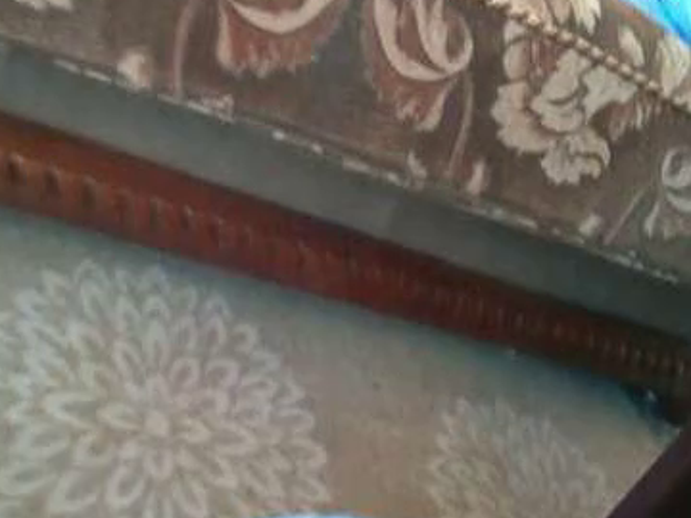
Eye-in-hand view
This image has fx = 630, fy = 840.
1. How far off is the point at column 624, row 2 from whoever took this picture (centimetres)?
~85.2 centimetres.
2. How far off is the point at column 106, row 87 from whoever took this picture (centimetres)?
~68.8 centimetres.
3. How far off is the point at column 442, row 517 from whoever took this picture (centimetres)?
~84.5 centimetres.
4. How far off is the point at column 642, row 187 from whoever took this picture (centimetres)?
~86.1 centimetres.
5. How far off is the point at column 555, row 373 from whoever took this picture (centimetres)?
~123.2 centimetres.
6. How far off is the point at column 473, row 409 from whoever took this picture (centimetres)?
~103.7 centimetres.
